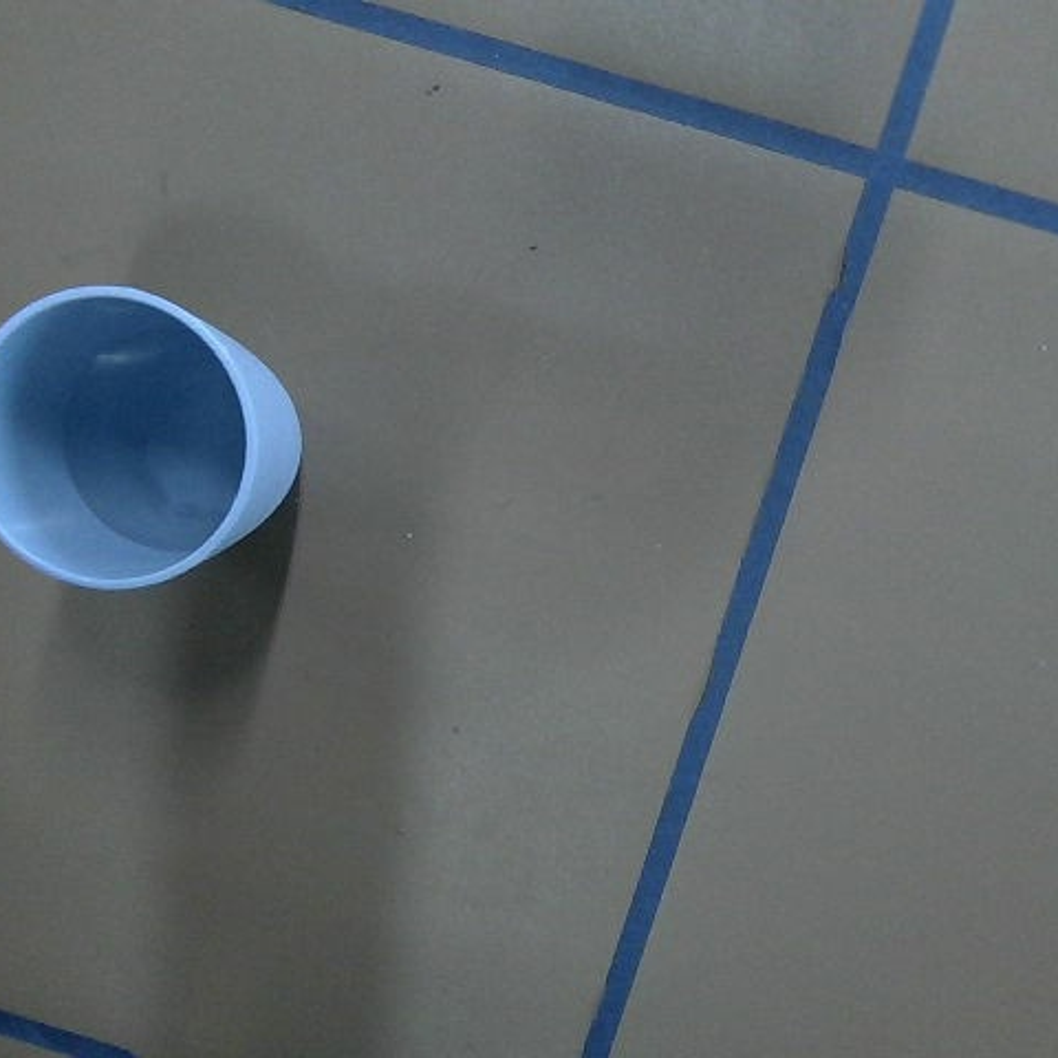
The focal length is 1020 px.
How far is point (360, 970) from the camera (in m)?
0.383
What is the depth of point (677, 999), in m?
0.380
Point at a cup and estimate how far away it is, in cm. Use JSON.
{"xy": [128, 439], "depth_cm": 34.9}
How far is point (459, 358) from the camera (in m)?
0.362
